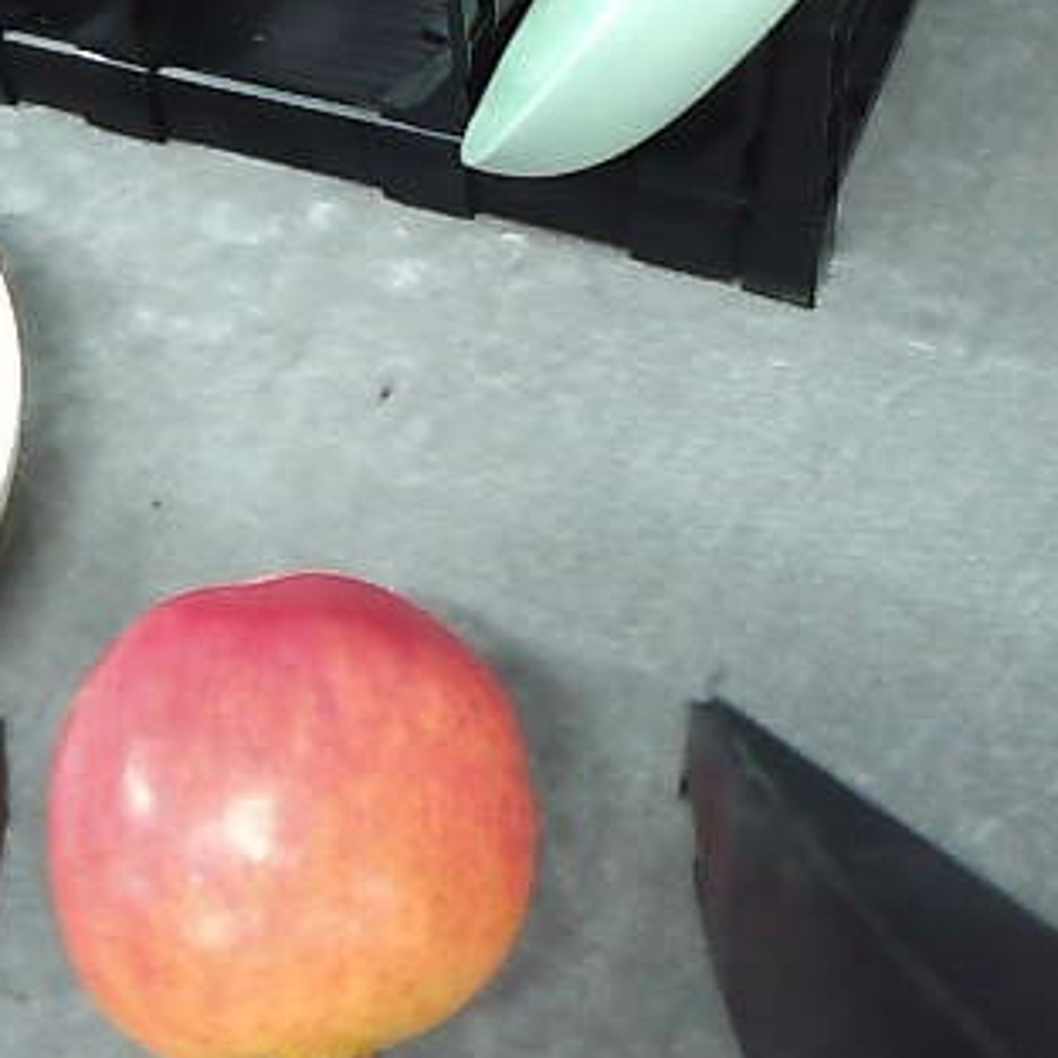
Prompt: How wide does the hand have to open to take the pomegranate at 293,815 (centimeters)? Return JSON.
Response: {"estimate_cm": 7.7}

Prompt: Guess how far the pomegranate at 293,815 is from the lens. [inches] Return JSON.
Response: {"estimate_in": 8.5}

